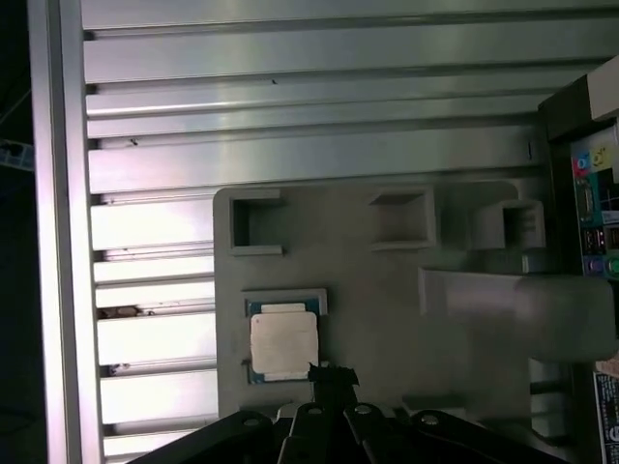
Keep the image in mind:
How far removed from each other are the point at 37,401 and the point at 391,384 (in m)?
1.148

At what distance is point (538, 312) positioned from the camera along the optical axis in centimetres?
13.2

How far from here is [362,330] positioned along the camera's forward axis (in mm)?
264

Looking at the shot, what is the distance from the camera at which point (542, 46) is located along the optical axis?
287 mm

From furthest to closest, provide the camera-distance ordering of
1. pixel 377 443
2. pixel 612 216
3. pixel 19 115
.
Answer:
pixel 19 115 > pixel 612 216 > pixel 377 443

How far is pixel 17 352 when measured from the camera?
102.4 cm

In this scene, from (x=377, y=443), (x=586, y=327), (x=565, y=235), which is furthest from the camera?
(x=565, y=235)

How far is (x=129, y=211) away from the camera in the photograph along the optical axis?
26.8 centimetres

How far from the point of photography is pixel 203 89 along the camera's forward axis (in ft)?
0.902

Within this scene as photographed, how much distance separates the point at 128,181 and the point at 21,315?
1.029m

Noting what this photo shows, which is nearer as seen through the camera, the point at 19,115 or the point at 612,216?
the point at 612,216

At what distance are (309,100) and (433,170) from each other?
10.4 centimetres

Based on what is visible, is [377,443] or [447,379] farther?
[447,379]

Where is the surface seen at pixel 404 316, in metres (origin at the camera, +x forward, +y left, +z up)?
(0.266, -0.067, -0.055)

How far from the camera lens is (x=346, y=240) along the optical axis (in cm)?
26.6

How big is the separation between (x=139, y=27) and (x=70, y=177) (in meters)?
0.119

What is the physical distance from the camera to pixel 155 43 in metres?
0.275

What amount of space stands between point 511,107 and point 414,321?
0.573 ft

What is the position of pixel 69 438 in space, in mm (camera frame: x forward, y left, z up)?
(257, 162, -137)

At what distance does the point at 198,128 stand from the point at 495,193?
0.218 meters

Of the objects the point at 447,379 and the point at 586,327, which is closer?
the point at 586,327

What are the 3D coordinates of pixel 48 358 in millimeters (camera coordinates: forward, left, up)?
(258, 177, -82)

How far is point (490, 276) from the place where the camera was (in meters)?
0.171
